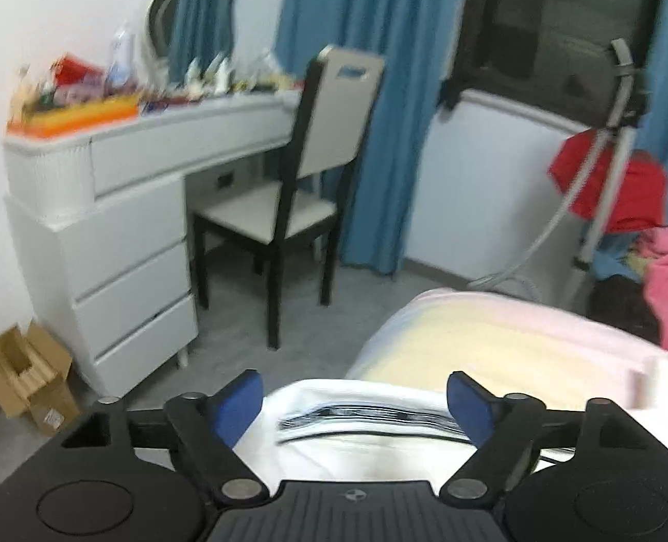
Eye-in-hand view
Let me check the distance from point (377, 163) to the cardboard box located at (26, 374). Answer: ~155 cm
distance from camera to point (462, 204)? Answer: ~166 cm
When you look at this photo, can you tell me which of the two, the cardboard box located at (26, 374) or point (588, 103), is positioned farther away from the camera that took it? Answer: point (588, 103)
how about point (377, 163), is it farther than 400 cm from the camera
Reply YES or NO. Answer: NO
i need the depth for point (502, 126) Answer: ~143 cm
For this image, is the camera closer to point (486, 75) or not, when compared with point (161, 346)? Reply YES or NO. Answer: NO
